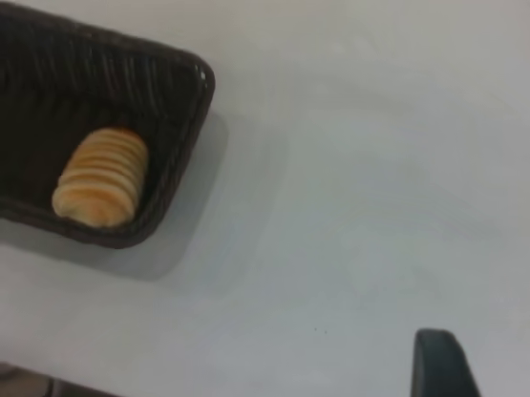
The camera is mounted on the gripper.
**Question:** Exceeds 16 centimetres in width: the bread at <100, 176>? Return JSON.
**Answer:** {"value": false}

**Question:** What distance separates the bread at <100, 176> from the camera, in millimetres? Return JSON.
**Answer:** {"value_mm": 485}

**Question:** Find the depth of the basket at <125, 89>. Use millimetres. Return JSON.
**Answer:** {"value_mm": 592}

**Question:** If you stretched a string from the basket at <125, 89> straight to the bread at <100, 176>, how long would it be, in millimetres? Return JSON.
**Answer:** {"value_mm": 145}

